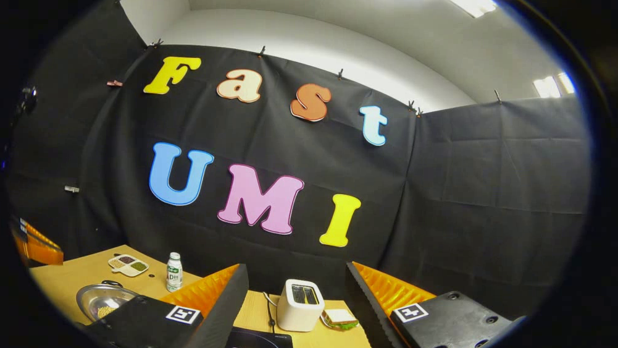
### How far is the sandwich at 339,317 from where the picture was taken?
24.2 in

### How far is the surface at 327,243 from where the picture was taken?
41.0 in

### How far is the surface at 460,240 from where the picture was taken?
29.9 in

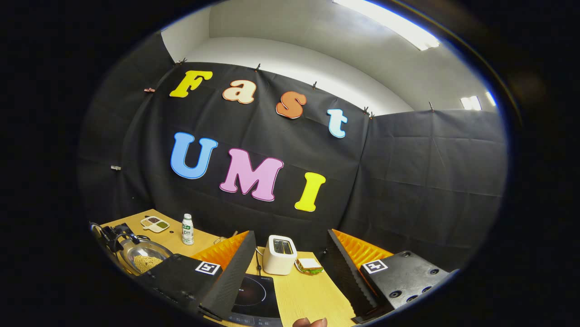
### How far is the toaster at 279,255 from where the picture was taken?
21.6 in

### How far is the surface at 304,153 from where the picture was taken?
43.2 in

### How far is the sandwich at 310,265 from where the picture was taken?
24.9 in

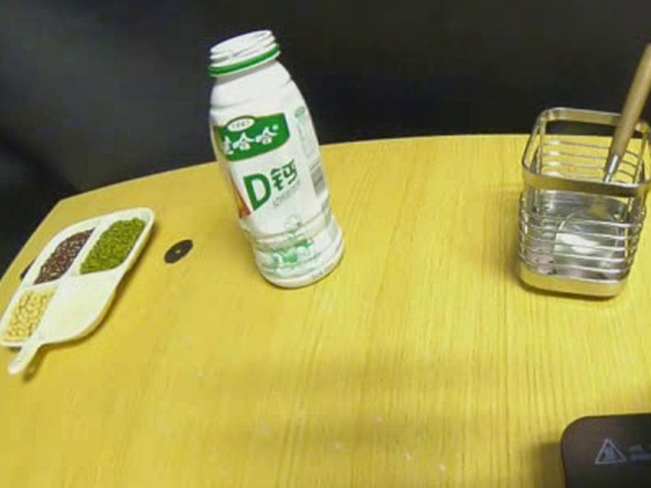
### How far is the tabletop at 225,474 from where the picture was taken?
11.1 in

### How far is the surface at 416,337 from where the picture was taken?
12.6 in

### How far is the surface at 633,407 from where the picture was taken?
9.0 in

